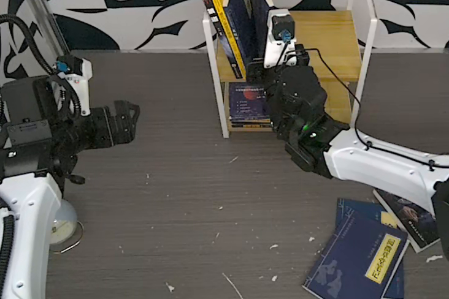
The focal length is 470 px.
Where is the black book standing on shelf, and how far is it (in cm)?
(211, 10), 77.4 cm
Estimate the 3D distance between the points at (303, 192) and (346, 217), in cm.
10.2
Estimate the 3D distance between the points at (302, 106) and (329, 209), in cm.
37.4
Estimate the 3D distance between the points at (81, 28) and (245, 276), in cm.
78.0
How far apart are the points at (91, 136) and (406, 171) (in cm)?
45.7
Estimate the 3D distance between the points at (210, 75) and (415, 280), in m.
0.54
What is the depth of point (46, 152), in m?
0.55
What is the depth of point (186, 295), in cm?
84.3
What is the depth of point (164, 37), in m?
1.25
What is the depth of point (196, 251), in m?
0.90
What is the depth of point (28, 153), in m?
0.55
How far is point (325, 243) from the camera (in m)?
0.91
